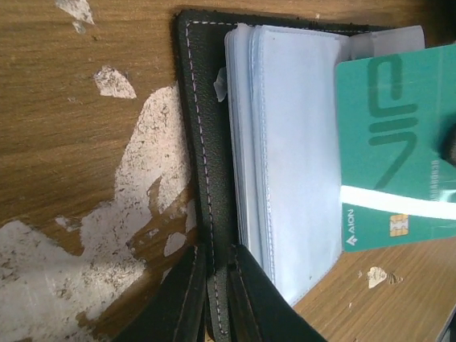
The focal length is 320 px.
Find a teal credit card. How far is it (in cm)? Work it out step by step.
Location: (400, 102)
Endpoints: (403, 54), (410, 242)
Size in the image = sqrt((410 - 403)**2 + (242 - 54)**2) = 188 px
Physical size ~ 7.9 cm
Distance from the camera = focal length * physical size / size in the image = 320 * 7.9 / 188 = 13.4 cm
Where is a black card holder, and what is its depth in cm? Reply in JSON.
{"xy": [199, 31], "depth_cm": 8.6}
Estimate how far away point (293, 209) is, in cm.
10.4
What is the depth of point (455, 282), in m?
0.322
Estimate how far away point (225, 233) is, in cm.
9.7
